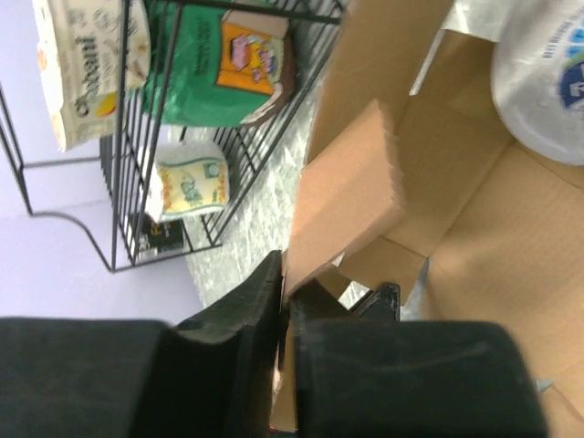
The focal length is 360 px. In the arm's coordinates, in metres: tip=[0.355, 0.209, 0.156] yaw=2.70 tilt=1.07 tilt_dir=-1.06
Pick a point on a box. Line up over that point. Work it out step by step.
Box: at (494, 214)
Going straight down, the gripper lands at: (476, 205)
Error right in the image ≈ 0.011 m
Error up in the image ≈ -0.002 m
Image right, in the arm's axes = (cos(yaw), sin(yaw)) = (cos(2.70), sin(2.70)) = (-0.904, 0.427)
Image up, in the arm's axes = (-sin(yaw), cos(yaw)) = (-0.427, -0.904)
Move = error right · image right + error up · image up = 0.011 · (-0.904, 0.427) + (-0.002) · (-0.427, -0.904) = (-0.009, 0.007) m
Goal = tip + move = (0.355, 0.209) + (-0.009, 0.007) = (0.346, 0.216) m
Distance to move = √((-0.009)² + 0.007²) = 0.011 m
Lined up already (within 0.02 m)? 0.011 < 0.02, so yes
